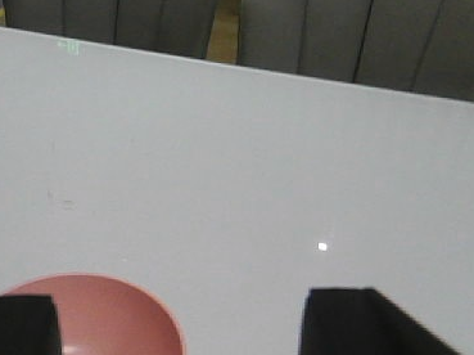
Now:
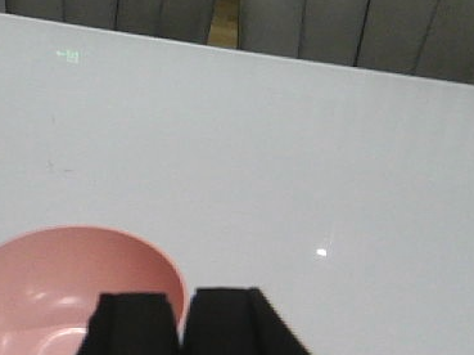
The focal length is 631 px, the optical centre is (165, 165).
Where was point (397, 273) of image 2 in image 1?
hidden
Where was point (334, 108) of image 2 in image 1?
[334, 129]
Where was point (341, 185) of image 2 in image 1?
[340, 215]
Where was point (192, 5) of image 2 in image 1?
[192, 12]
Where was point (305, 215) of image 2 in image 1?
[304, 249]
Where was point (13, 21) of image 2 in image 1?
[12, 35]
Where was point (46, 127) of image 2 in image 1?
[45, 153]
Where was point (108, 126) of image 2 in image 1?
[107, 151]
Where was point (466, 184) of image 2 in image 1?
[466, 213]
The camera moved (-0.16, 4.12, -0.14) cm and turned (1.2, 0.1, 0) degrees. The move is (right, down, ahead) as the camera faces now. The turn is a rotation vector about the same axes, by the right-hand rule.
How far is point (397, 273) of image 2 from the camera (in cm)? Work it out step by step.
Same point in image 1: hidden, so can't triangulate
Estimated depth ≈ 49.2 cm
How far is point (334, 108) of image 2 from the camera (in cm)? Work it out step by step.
Same point in image 1: (334, 129)
Lens distortion: small
Without the rotation = (334, 129) rotated by (-1.2, -0.1, 0) degrees = (333, 142)
Shift in y = 142 − 108 = 34 px
Pixels from centre = 142 − 165 = -23 px
Depth = (focal length × move down − pixels from centre × move ahead) / shift = (631 × 4.12 − (-23) × (-0.14)) / 34 = (2599.72 − 3.22) / 34 = 2596.5 / 34 = 76.4 cm
